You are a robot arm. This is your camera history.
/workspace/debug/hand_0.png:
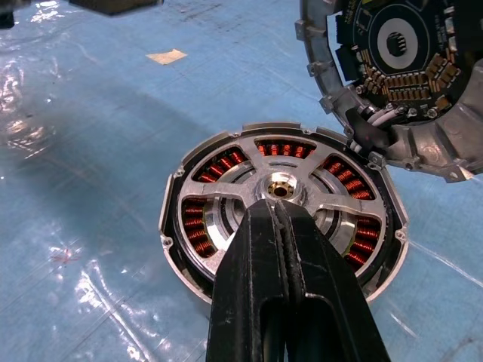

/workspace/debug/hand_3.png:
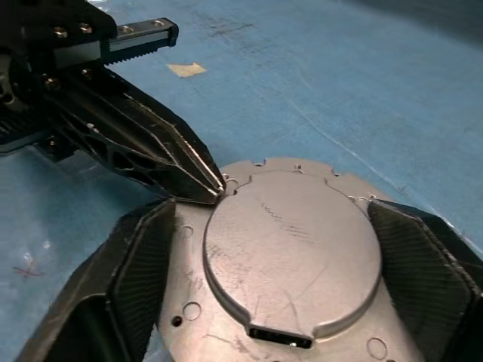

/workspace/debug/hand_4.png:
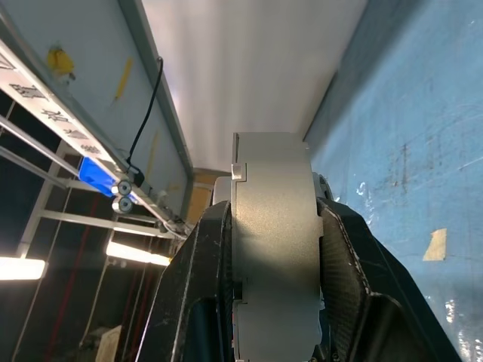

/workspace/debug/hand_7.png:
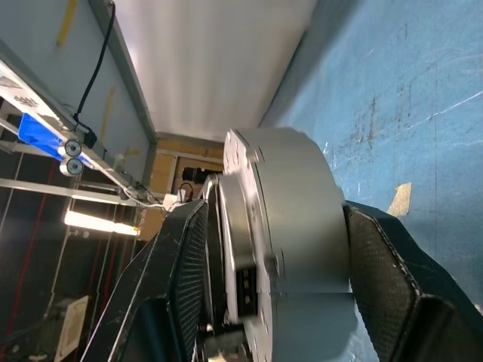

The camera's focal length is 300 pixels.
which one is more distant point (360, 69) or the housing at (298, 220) point (360, 69)
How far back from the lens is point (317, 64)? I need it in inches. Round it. about 22 in
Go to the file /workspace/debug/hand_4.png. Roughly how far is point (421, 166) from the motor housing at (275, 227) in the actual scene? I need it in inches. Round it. about 10 in
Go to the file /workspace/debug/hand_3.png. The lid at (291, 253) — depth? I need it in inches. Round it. about 3 in
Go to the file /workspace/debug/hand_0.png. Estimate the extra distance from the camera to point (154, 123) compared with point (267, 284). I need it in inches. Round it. about 6 in
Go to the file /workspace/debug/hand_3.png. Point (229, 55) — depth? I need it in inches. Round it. about 11 in
